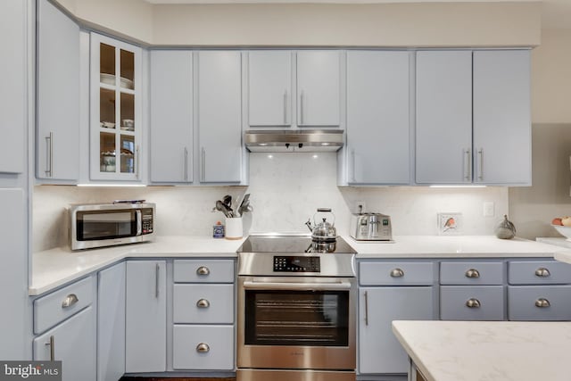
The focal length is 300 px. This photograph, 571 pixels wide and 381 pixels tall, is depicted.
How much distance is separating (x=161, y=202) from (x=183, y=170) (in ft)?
1.66

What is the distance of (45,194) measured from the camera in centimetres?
203

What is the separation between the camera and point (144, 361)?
195cm

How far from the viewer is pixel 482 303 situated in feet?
6.35

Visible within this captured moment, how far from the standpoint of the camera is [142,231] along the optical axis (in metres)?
2.18

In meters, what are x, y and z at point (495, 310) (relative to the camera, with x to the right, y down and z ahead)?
(1.34, 0.77, 1.94)

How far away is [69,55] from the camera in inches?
71.3

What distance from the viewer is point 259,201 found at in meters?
2.57

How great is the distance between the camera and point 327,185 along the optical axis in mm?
2564

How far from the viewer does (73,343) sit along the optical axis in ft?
4.91

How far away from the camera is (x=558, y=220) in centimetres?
230

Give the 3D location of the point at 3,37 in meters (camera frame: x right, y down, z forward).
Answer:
(-1.11, -0.60, 1.19)

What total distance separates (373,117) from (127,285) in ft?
6.63

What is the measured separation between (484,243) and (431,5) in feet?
5.82

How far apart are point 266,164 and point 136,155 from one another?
98 centimetres

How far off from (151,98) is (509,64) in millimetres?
2635

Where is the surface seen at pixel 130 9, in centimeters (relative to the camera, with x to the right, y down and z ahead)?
(-107, -125, 210)

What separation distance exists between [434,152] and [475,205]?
0.73 metres
